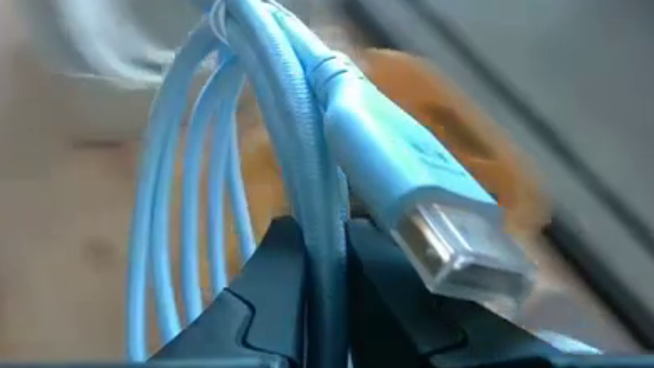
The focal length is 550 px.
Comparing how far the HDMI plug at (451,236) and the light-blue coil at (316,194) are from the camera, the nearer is the HDMI plug.
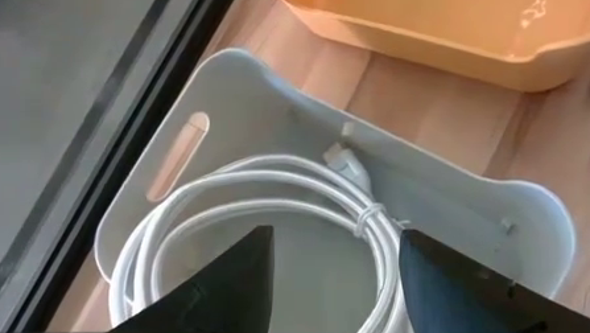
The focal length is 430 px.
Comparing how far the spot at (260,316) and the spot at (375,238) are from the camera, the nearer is the spot at (260,316).
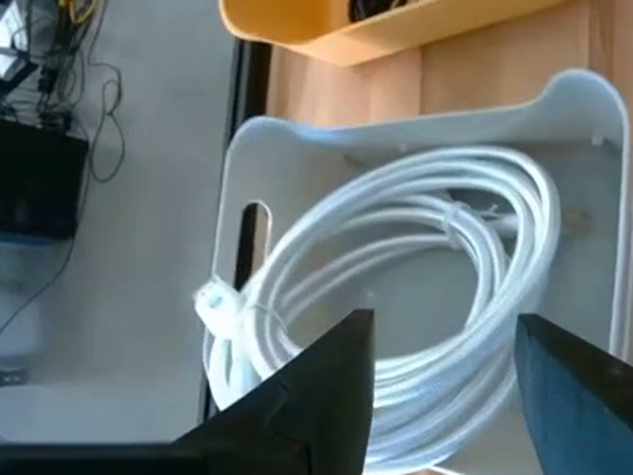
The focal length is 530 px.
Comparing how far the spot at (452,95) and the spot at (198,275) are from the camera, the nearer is the spot at (452,95).
